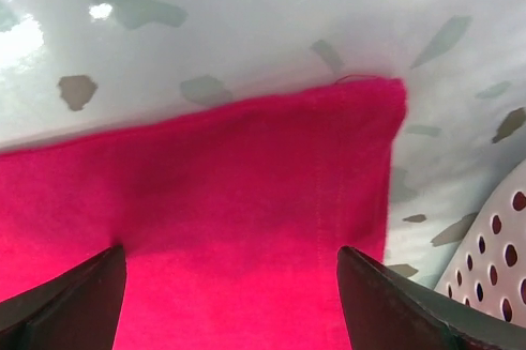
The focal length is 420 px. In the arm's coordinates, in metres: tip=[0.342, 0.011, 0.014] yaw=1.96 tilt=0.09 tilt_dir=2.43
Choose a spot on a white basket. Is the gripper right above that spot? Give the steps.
White basket: pixel (508, 270)
Where the gripper would land: (229, 244)
Error right in the picture ≈ 0.088 m
Error up in the picture ≈ 0.011 m (measured in the arm's xy plane; from this camera angle, the point appears below the landing spot)
Picture right, in the arm's axes = (cos(yaw), sin(yaw)) = (cos(1.96), sin(1.96)) = (-0.379, 0.925)
Picture up, in the arm's axes = (-sin(yaw), cos(yaw)) = (-0.925, -0.379)
Move = error right · picture right + error up · picture up = 0.088 · (-0.379, 0.925) + 0.011 · (-0.925, -0.379) = (-0.044, 0.077) m
New position = tip + move = (0.342, 0.011) + (-0.044, 0.077) = (0.298, 0.088) m
Length of the move = √((-0.044)² + 0.077²) = 0.089 m
Lined up (within 0.02 m)? 0.089 ≥ 0.02, so no
